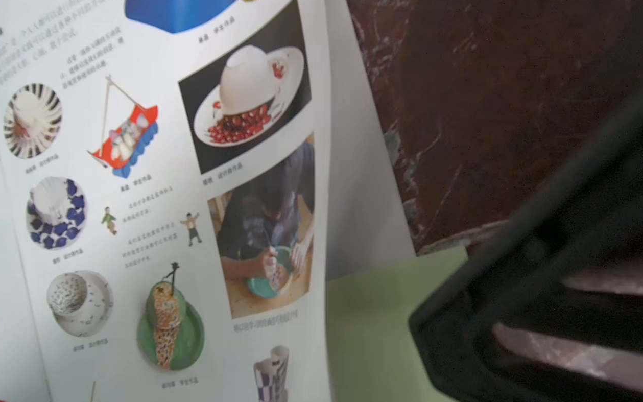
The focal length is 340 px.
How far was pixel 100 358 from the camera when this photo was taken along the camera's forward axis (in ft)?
0.462

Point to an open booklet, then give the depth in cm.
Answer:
[112, 228], 14.1 cm

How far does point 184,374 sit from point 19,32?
165mm

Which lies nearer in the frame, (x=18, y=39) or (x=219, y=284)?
(x=219, y=284)

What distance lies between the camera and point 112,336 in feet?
0.458

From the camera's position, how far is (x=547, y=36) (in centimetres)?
10.4

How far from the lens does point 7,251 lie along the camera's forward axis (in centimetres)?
15.9

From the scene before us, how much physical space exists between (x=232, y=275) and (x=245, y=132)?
50 millimetres

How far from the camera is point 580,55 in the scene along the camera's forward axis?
4.00 inches

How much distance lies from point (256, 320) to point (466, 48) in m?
0.108

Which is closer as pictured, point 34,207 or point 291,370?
point 291,370

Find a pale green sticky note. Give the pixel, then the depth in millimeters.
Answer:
[388, 344], 109 millimeters

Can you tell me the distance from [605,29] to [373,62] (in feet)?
0.201

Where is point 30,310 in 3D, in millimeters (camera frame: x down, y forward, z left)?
(51, 158, 144)

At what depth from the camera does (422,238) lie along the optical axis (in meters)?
0.110

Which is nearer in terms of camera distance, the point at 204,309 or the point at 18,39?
the point at 204,309

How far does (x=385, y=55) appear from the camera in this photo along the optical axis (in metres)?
0.116

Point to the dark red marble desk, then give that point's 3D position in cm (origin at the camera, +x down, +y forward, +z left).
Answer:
[557, 63], at (-3.5, 10.3, -6.5)

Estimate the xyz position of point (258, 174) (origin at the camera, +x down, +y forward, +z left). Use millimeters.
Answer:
(-8, 123, 23)

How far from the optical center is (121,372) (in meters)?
0.137
